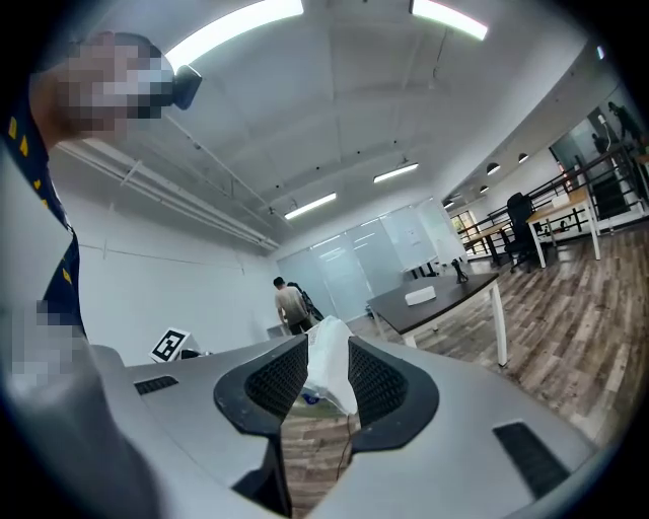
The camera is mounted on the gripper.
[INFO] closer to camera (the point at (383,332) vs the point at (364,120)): The point at (383,332).
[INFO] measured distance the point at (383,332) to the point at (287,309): 147 centimetres.
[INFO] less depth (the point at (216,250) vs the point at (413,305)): The point at (413,305).
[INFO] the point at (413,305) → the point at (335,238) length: 330 centimetres.
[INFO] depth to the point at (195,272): 181 centimetres.
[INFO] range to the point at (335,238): 412 centimetres.
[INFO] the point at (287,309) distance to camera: 234 centimetres.
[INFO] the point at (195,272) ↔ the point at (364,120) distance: 392 centimetres.
